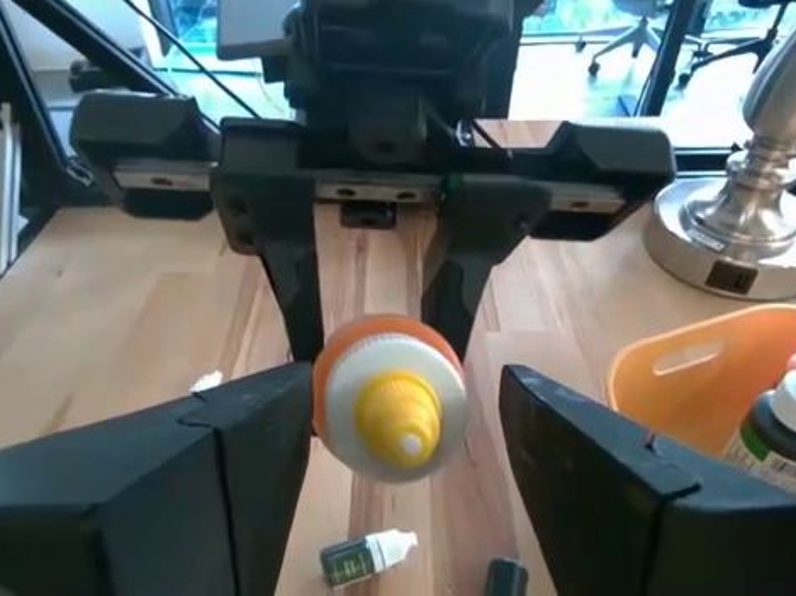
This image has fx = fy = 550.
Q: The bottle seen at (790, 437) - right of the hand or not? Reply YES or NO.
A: YES.
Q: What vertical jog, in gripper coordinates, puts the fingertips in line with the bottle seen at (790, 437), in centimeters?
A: down by 8.4
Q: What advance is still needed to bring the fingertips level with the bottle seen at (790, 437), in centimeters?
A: 10.2
